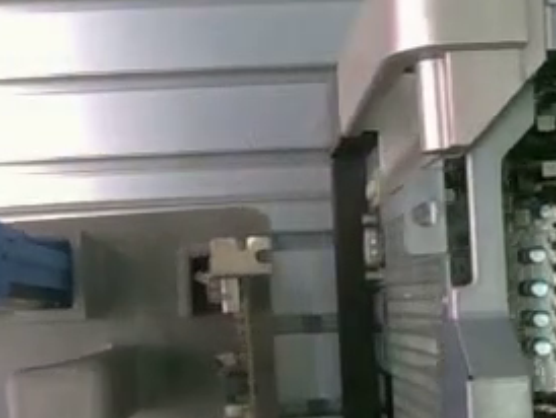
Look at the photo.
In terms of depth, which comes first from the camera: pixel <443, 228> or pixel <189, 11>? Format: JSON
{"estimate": "pixel <443, 228>"}
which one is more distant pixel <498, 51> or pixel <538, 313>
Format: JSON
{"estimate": "pixel <538, 313>"}
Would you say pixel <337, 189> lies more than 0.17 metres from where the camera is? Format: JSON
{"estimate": true}
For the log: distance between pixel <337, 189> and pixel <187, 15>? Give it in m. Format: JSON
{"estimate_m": 0.113}
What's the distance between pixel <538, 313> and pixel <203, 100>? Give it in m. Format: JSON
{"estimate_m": 0.185}
